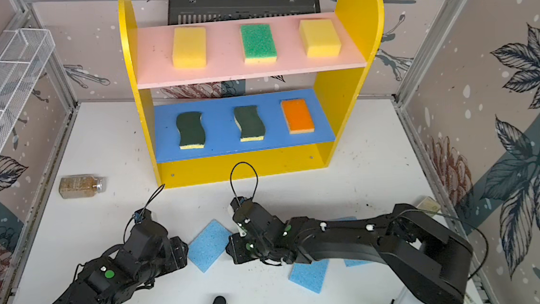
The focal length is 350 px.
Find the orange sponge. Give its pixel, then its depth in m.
(299, 120), 0.967 m
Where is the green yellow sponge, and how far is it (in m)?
(259, 48), 0.739 m
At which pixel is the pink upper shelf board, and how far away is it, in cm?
(224, 52), 75.8 cm
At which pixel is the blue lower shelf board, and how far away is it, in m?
(218, 120), 0.979 m
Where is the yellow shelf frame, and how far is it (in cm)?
(366, 15), 68.5 cm
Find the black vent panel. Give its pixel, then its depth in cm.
(183, 9), 95.6 cm
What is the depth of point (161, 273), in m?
0.734
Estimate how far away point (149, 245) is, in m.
0.638
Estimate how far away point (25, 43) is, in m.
0.945
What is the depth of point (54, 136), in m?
1.186
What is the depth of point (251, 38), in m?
0.763
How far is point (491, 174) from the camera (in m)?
0.853
